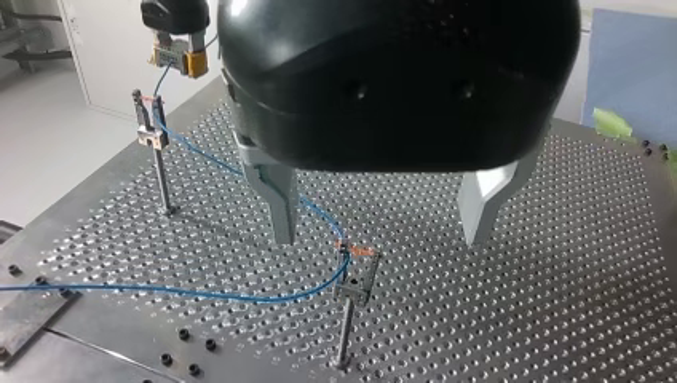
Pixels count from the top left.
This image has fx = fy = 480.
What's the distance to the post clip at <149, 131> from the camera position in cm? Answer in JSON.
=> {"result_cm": 54.7}
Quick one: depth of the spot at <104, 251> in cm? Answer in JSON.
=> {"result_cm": 57.0}
